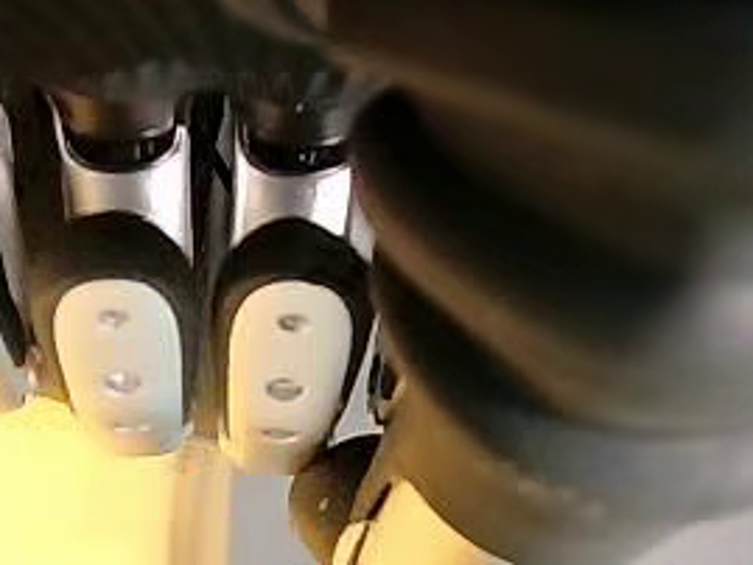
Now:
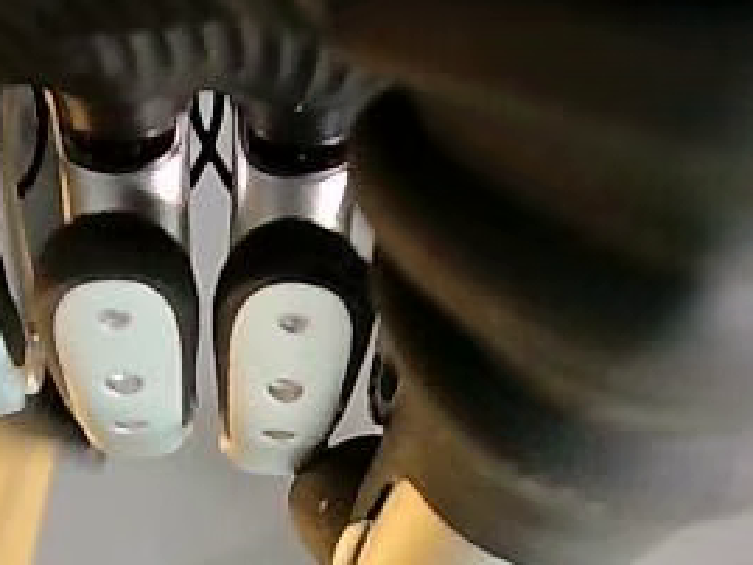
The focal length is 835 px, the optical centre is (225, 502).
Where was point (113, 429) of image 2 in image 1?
on the gripper
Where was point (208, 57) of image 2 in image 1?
on the gripper
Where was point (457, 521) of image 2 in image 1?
on the gripper
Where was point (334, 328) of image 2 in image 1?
on the gripper
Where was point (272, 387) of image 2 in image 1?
on the gripper
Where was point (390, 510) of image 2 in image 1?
on the gripper
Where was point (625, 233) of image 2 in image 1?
on the gripper
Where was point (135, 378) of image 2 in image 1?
on the gripper
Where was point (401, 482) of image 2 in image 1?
on the gripper
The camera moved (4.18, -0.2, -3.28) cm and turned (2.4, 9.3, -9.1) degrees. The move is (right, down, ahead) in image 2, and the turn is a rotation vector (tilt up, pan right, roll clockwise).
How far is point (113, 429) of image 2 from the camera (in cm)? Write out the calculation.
In image 1: it moves with the camera, so can't triangulate
Estimated depth ≈ 12.6 cm
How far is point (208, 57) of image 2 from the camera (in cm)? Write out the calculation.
In image 1: it moves with the camera, so can't triangulate
Estimated depth ≈ 7.0 cm
